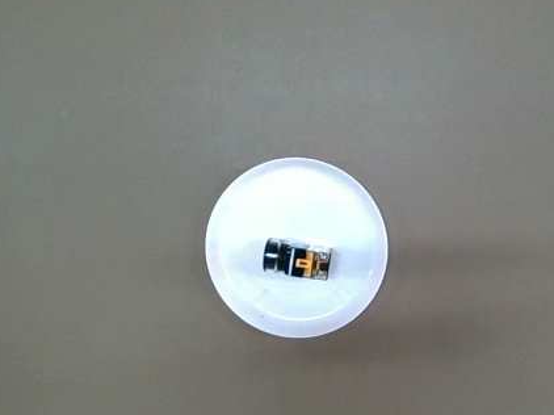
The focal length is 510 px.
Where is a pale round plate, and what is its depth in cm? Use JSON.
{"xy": [302, 200], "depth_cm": 52.8}
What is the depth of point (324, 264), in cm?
50.6
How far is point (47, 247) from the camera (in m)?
0.54
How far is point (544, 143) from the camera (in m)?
0.52
